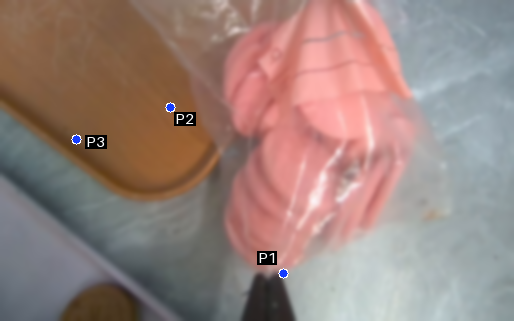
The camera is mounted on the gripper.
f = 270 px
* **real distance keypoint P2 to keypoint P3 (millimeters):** 52
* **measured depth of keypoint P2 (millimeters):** 155
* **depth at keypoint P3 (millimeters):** 149
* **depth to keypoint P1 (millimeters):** 137
